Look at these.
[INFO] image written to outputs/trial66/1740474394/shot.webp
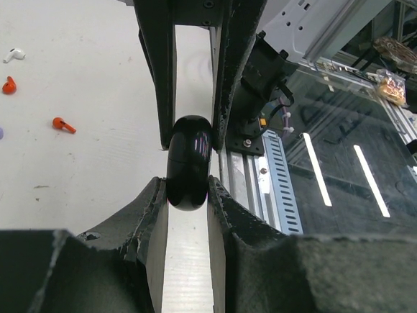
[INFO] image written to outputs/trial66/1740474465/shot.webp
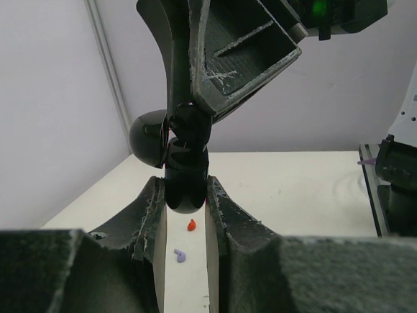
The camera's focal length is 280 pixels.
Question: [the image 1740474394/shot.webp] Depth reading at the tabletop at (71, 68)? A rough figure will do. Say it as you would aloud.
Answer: forty-six centimetres

